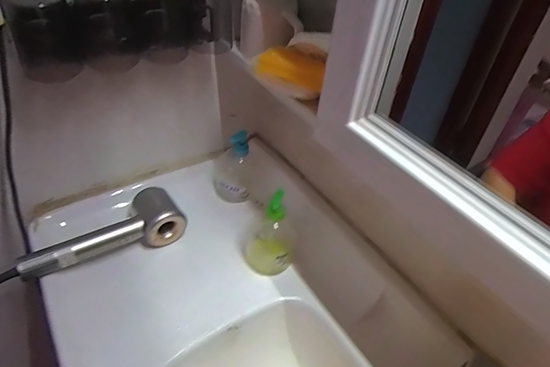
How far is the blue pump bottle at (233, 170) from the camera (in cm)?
76.6
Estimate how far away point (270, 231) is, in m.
0.610
